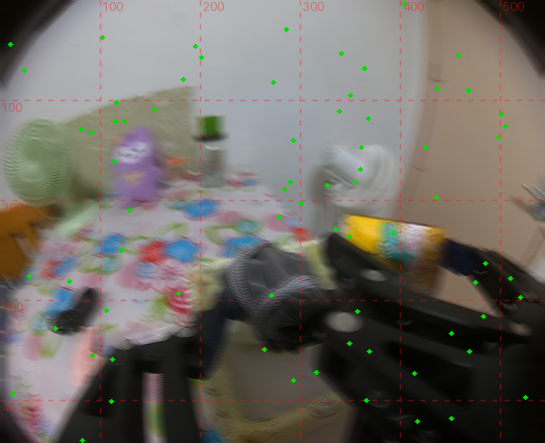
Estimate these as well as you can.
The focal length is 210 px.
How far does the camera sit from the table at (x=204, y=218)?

Approx. 418mm.

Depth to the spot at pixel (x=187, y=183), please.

Approx. 551mm.

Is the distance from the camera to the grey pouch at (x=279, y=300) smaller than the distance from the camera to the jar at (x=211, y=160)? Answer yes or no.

Yes.

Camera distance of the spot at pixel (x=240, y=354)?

Approx. 207mm.

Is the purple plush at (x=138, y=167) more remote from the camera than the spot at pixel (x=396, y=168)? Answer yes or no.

No.

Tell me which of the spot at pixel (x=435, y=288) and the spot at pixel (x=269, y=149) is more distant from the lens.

The spot at pixel (x=269, y=149).

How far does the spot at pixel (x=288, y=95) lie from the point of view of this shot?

Approx. 582mm.

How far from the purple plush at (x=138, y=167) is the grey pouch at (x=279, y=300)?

Approx. 527mm.

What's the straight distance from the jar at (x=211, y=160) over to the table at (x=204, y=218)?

Approx. 170mm.

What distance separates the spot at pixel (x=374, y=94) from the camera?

Approx. 674mm.

